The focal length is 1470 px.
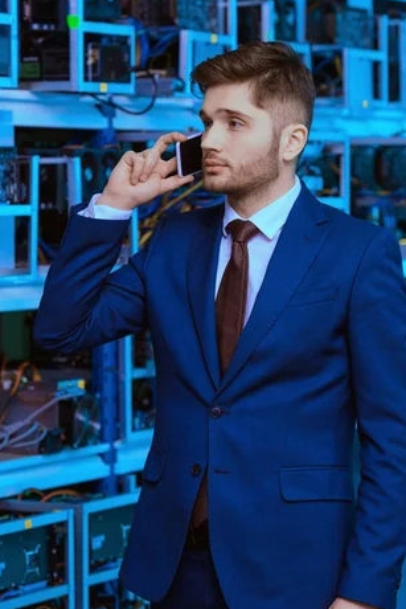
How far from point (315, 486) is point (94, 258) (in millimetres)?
553

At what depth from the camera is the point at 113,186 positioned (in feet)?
8.63

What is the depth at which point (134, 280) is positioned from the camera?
2.69 m

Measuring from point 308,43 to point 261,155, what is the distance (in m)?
2.79

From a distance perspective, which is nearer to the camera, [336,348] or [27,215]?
[336,348]

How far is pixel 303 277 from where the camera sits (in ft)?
8.15

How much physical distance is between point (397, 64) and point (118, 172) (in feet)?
10.1

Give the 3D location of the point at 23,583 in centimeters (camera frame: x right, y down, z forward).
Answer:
(-48, 75, 396)

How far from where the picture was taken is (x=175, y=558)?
247 centimetres

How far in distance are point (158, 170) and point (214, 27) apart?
2070 mm

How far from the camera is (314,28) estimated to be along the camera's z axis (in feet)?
17.4

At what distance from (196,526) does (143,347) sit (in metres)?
2.18

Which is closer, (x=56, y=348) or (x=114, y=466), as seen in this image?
(x=56, y=348)

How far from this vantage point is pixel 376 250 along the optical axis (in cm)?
248

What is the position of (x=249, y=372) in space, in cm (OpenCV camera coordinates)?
(8, 11, 245)

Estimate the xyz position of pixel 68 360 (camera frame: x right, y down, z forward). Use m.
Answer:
(-0.42, 0.18, 4.61)

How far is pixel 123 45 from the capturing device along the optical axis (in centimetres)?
429

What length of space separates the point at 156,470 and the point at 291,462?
0.25 meters

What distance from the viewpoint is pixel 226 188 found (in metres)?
2.52

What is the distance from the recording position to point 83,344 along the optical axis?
2678mm

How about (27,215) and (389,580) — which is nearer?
(389,580)
